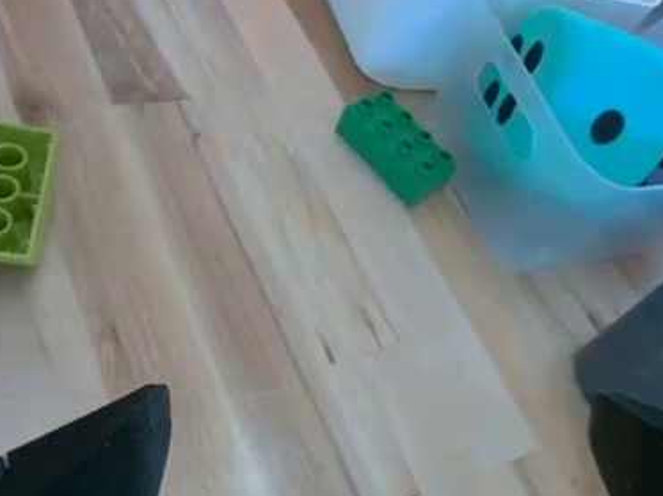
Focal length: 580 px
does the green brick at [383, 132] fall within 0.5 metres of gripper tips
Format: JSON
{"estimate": true}

